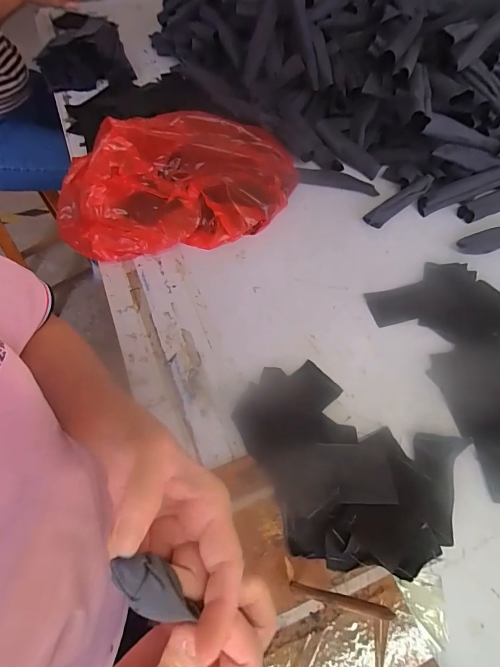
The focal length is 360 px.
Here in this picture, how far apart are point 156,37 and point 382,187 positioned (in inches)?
30.00

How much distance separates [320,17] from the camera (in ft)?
2.21

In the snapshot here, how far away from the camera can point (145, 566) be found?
18.0cm

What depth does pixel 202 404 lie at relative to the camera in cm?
43.4

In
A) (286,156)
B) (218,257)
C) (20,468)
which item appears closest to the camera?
(20,468)

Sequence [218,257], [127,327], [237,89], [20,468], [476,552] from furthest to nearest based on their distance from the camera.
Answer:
[237,89] → [218,257] → [127,327] → [476,552] → [20,468]

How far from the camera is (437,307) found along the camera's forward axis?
522 millimetres

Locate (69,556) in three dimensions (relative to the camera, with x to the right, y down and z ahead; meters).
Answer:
(-0.139, 0.169, 0.274)

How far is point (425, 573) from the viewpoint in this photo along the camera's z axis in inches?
14.50

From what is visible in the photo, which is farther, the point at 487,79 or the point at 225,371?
the point at 487,79

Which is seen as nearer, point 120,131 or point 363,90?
point 120,131

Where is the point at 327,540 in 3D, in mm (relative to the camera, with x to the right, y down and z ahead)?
(70, 190, 349)

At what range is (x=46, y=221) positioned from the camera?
1.74 m

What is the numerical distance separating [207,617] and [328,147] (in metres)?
0.73

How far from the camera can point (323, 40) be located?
697 mm

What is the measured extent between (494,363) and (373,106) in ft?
1.59

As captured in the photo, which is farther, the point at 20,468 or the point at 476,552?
the point at 476,552

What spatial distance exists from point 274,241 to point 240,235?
0.190ft

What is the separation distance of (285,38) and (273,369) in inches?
25.37

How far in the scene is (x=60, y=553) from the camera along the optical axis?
270mm

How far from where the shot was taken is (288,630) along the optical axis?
330 millimetres

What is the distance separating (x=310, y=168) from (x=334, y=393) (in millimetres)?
450

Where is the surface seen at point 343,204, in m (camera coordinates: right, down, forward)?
(0.159, -0.225, 0.627)
